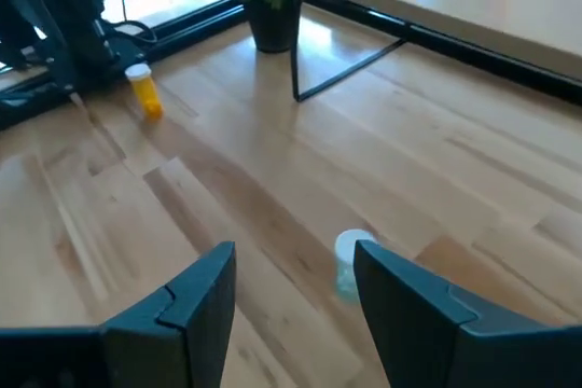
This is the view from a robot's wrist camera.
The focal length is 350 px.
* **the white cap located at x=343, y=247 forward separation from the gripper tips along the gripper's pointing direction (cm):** 10.3
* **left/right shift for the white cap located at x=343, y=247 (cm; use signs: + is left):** -3.8
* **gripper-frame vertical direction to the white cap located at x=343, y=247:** down
